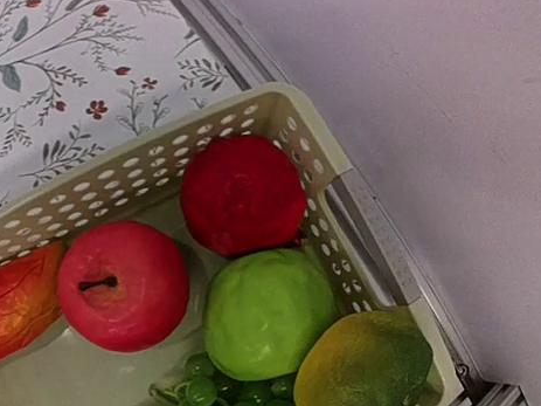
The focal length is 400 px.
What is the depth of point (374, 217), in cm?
20.4
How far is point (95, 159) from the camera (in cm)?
19.1
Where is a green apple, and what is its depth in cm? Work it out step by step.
Position in the image: (269, 303)
Edge pixels: (204, 330), (333, 298)
Apparent size = sqrt((333 - 204)^2 + (330 - 298)^2) = 133 px
Real size ≈ 7.1 cm
Distance = focal length * real size / apparent size = 400 * 7.1 / 133 = 21.4 cm
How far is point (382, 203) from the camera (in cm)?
32.5
